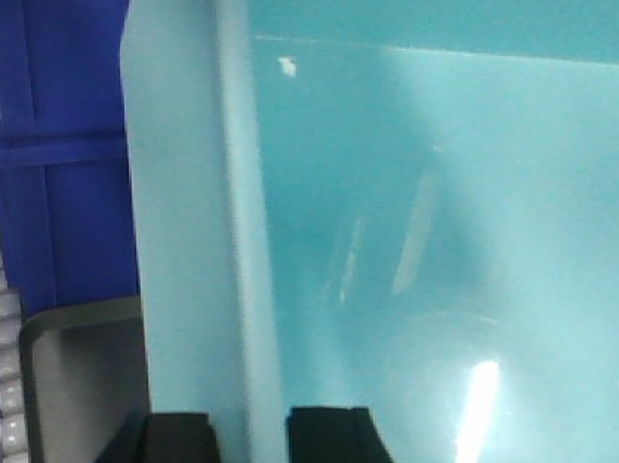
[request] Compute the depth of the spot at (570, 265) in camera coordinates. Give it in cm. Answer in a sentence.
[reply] Seen from the camera, the spot at (570, 265) lies at a depth of 24.2 centimetres.
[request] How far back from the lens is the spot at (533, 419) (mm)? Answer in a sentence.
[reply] Along the camera's viewing axis, the spot at (533, 419) is 232 millimetres out.
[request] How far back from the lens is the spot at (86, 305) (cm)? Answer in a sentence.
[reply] The distance from the camera to the spot at (86, 305) is 61.8 centimetres.
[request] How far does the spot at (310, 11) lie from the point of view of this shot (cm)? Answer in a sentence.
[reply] The spot at (310, 11) sits 25.2 centimetres from the camera.
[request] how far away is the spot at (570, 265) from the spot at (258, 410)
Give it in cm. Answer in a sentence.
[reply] Measured point to point, the spot at (258, 410) and the spot at (570, 265) are 16.4 centimetres apart.
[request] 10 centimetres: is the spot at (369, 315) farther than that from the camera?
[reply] yes
